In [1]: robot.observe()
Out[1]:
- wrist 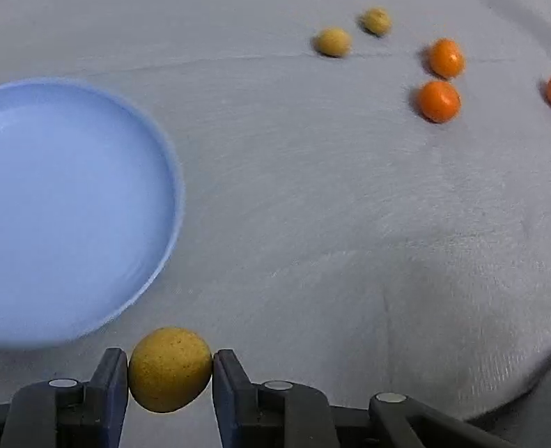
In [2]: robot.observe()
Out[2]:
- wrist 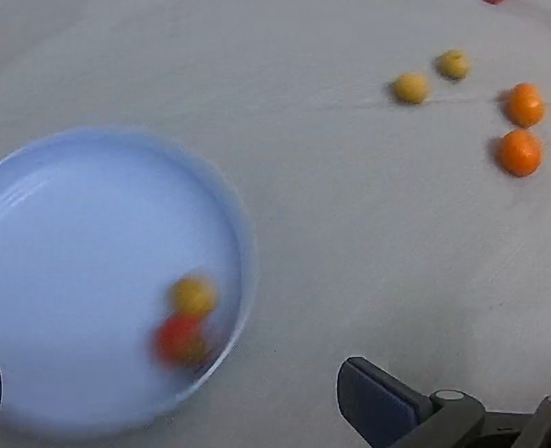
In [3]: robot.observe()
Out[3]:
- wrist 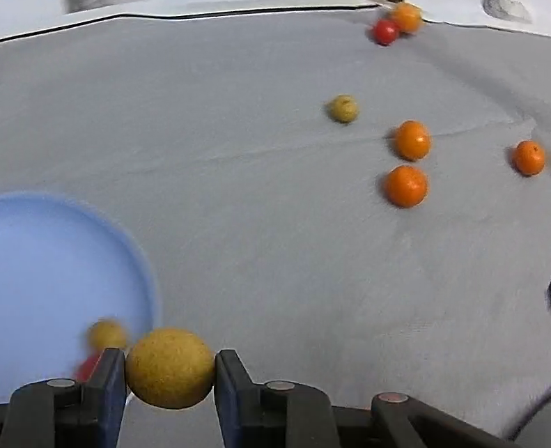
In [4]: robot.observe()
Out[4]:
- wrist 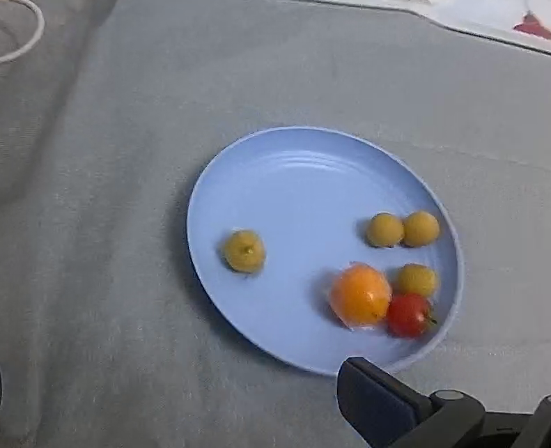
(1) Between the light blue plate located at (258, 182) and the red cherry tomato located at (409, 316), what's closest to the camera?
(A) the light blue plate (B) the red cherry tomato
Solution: B
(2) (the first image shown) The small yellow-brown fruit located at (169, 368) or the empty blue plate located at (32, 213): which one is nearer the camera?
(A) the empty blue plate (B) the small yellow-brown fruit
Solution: B
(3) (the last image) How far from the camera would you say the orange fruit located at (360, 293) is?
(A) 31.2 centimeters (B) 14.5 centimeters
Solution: A
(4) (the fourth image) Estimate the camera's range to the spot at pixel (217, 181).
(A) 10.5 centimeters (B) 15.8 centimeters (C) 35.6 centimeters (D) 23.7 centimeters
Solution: C
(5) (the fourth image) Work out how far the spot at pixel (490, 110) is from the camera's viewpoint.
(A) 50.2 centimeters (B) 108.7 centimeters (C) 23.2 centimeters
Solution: A
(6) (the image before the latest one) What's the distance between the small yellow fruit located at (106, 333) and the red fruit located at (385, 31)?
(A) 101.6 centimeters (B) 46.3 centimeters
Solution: B
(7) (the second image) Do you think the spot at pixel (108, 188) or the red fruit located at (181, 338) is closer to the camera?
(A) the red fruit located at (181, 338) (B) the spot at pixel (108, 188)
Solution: A
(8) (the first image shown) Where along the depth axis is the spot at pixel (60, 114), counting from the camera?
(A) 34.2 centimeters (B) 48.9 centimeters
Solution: A
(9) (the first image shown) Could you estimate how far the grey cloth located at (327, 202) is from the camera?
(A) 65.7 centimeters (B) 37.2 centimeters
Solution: B
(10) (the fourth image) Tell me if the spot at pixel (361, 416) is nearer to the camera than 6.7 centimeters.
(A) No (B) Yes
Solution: A
